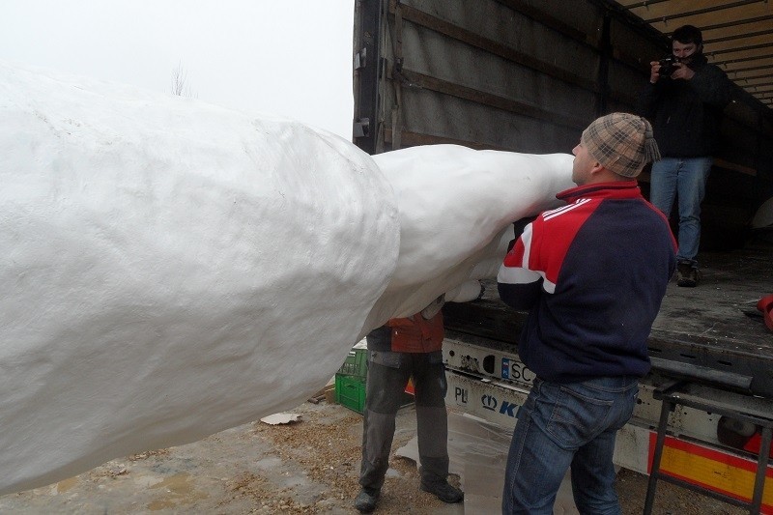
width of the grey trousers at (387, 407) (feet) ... 1.5
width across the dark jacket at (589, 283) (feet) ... 2.0
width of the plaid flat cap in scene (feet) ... 0.7
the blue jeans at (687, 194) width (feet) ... 1.1
